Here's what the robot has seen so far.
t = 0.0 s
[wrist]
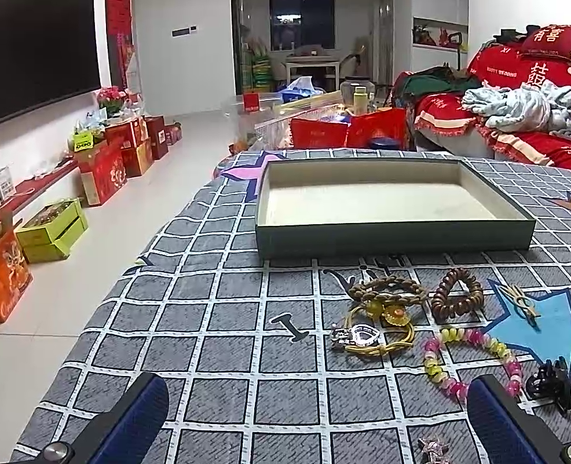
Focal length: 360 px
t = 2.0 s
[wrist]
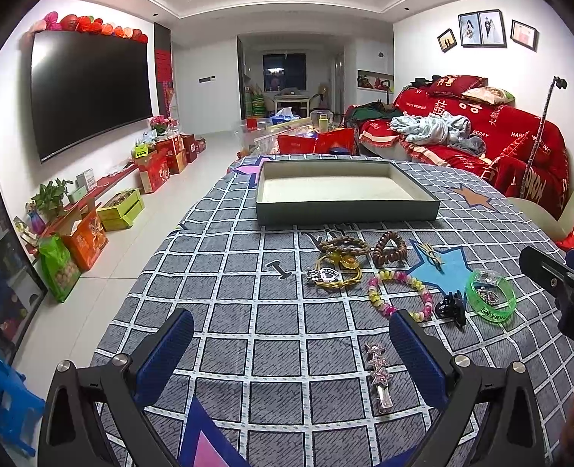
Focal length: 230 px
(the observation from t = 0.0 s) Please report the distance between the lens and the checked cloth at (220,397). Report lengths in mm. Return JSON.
{"value_mm": 200}
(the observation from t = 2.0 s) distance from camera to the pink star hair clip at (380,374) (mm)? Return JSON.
{"value_mm": 140}
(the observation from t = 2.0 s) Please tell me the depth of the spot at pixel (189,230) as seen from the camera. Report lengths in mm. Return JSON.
{"value_mm": 327}
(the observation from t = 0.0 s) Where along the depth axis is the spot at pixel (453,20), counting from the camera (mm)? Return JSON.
{"value_mm": 3996}
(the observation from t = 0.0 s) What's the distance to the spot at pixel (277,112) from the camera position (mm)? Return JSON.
{"value_mm": 1123}
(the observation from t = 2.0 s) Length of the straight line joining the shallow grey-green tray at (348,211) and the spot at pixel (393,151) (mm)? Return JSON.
{"value_mm": 1894}
